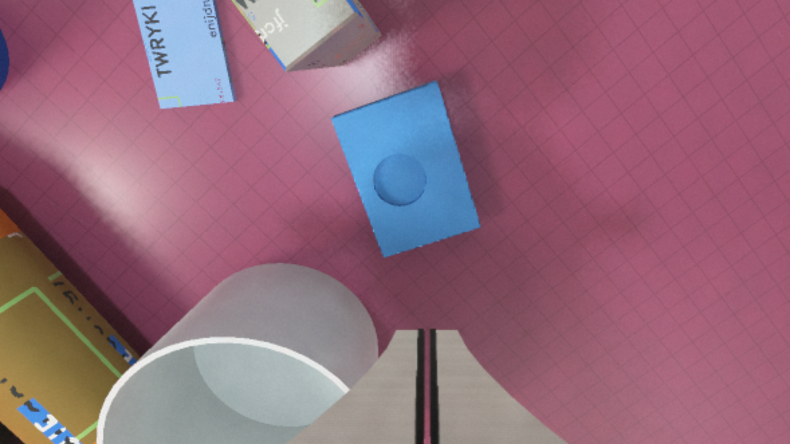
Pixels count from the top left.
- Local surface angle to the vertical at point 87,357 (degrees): 21 degrees
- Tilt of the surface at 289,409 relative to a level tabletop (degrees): 0 degrees
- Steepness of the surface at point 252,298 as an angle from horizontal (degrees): 87 degrees
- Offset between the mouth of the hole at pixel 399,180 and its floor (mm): 4 millimetres
